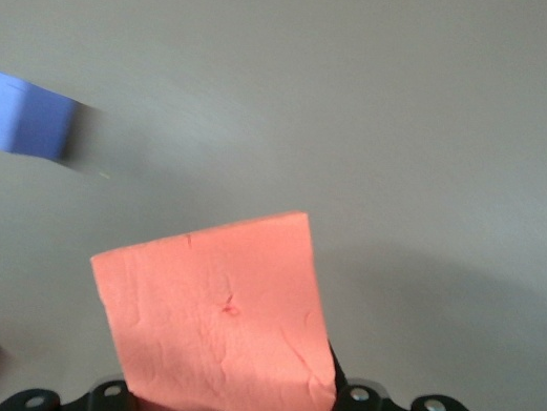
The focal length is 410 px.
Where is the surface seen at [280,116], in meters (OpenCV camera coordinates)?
(0.006, -0.074, 0.339)

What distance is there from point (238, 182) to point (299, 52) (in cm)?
11.8

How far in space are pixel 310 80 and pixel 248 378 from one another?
10.76 inches

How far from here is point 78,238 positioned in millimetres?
378

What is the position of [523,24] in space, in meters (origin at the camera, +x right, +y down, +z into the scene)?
(0.184, -0.133, 0.302)

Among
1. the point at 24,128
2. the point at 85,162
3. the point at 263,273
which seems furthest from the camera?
the point at 85,162

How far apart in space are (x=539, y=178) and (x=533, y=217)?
29mm

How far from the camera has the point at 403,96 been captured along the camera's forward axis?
319 mm

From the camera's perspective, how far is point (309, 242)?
0.106 m

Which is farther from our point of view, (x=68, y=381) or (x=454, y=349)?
(x=68, y=381)

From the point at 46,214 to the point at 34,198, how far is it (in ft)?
0.069

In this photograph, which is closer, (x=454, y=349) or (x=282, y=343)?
(x=282, y=343)

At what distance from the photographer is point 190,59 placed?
1.158ft

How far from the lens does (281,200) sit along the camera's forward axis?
34.0 cm

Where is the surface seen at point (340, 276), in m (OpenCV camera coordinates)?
(0.055, 0.058, 0.332)

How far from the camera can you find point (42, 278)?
38.7 cm

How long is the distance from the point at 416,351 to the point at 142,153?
286mm

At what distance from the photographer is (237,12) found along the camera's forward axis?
1.129 feet

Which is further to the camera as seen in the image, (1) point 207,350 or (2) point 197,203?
(2) point 197,203

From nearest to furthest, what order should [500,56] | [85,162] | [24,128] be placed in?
[500,56], [24,128], [85,162]

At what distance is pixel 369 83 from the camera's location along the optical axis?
0.325 meters

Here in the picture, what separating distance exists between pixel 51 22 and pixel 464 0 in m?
0.357

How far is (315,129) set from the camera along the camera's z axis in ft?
1.094
